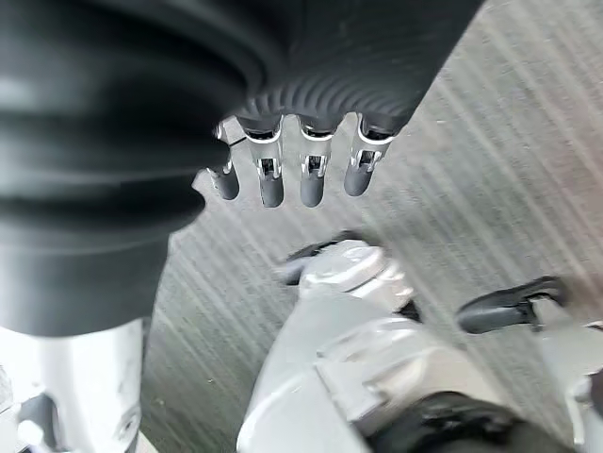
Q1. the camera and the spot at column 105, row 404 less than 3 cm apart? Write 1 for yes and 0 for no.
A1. 0

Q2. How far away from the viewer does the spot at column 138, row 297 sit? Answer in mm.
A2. 66 mm

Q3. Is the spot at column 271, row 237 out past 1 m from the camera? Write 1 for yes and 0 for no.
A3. 0

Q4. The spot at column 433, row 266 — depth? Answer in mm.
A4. 599 mm

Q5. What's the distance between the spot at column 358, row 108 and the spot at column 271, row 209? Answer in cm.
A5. 56.7 cm

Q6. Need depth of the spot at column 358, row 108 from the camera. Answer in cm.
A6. 8.8 cm

